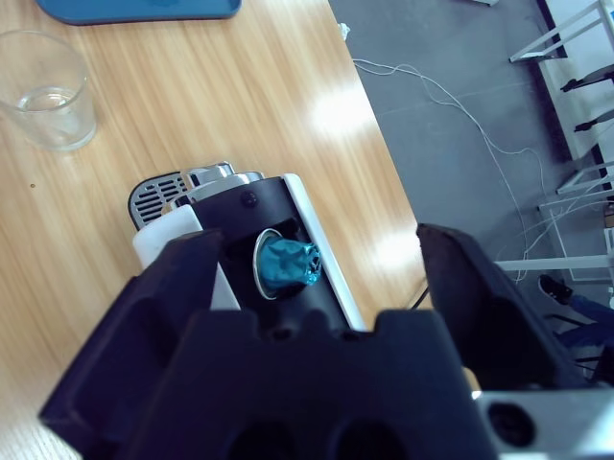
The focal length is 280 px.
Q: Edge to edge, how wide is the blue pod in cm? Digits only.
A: 3.4
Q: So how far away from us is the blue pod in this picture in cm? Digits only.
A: 13.6
